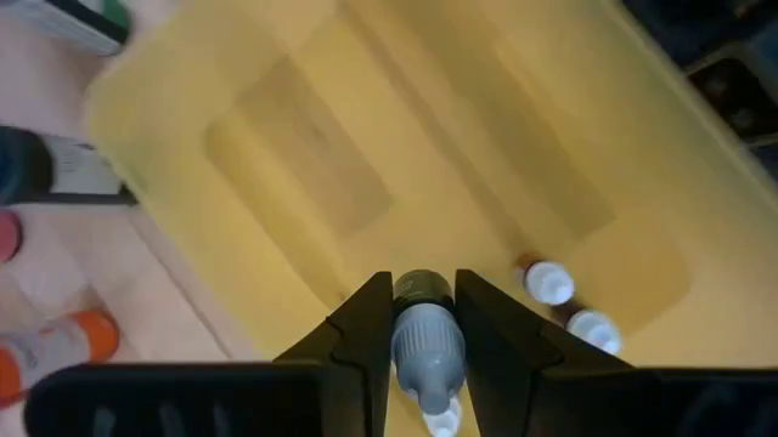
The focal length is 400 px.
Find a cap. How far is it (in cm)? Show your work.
Location: (550, 285)
Edge pixels: (523, 278), (574, 287)
Size in the image = √((574 - 523)² + (287 - 278)²) = 52 px
Real size ≈ 2.2 cm
Depth = focal length × real size / size in the image = 400 × 2.2 / 52 = 16.9 cm
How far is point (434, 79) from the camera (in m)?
0.209
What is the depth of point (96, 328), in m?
0.218
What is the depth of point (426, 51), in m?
0.209
